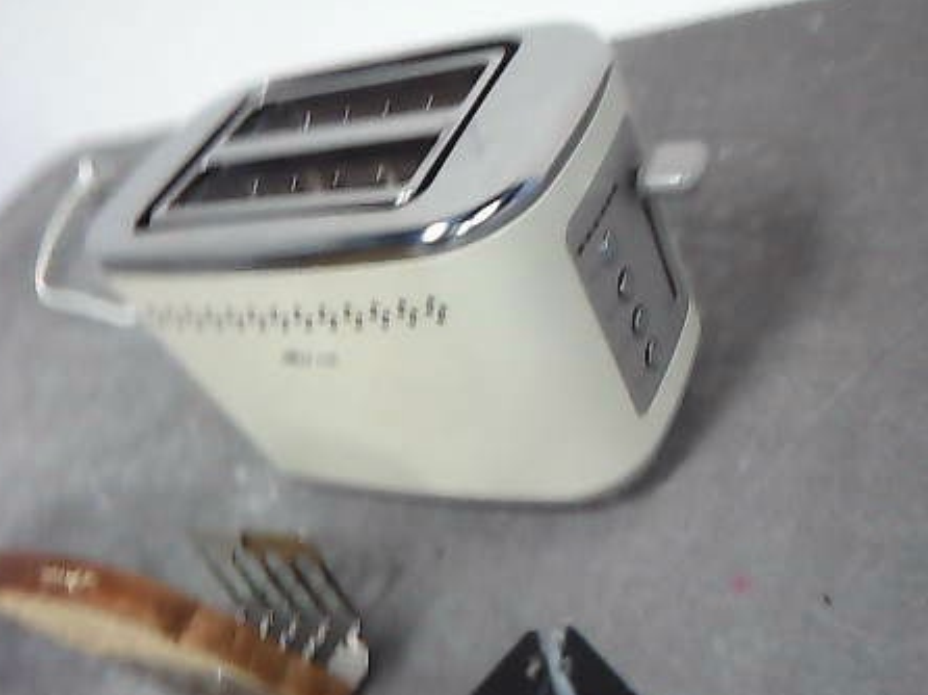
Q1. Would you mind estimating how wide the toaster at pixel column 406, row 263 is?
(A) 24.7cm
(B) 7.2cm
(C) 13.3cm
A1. A

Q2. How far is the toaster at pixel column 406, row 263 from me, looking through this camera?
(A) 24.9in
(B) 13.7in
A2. B

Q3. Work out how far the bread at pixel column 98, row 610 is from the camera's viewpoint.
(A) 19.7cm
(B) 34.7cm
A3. B

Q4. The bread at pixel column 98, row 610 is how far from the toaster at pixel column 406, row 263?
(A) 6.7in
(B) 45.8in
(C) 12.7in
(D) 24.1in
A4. A

